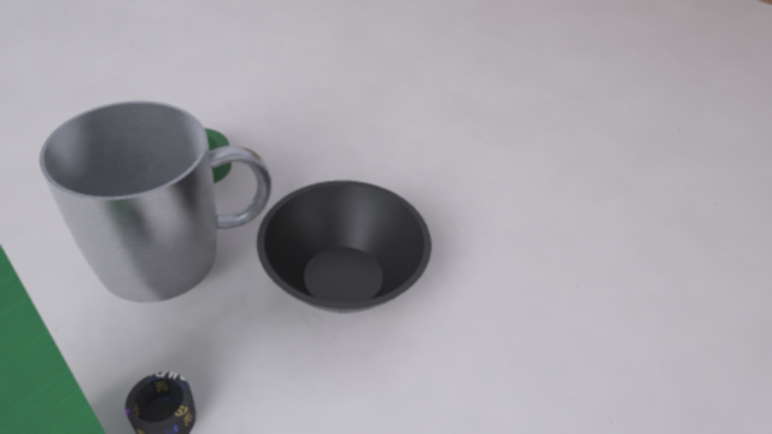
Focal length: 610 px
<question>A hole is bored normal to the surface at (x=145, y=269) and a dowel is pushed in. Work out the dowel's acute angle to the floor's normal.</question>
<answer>85 deg</answer>
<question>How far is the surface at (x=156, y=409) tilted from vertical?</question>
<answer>89 deg</answer>
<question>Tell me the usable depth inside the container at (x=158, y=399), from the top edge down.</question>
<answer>2 centimetres</answer>
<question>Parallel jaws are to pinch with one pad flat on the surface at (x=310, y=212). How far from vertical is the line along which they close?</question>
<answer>58 deg</answer>
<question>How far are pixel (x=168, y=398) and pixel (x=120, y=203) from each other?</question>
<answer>11 centimetres</answer>
